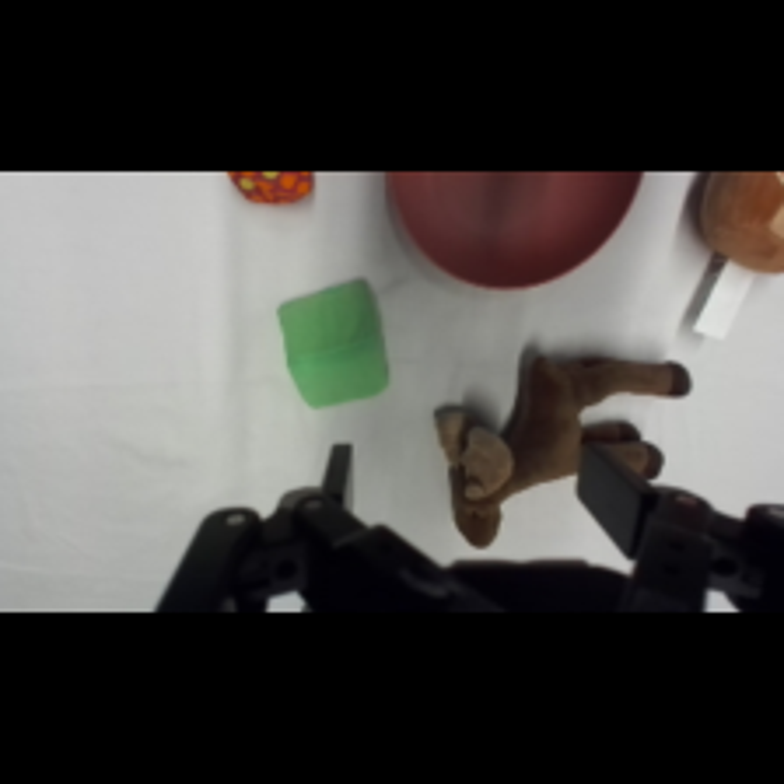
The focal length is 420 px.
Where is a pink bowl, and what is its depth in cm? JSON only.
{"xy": [512, 225], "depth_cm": 35.1}
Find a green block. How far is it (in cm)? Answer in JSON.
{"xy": [334, 344], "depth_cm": 34.2}
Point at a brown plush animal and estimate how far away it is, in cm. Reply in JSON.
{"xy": [551, 432], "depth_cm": 35.9}
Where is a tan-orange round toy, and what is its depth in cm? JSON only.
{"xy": [750, 211], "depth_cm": 29.1}
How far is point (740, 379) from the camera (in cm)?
39.8
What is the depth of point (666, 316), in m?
0.379
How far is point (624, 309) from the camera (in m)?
0.377
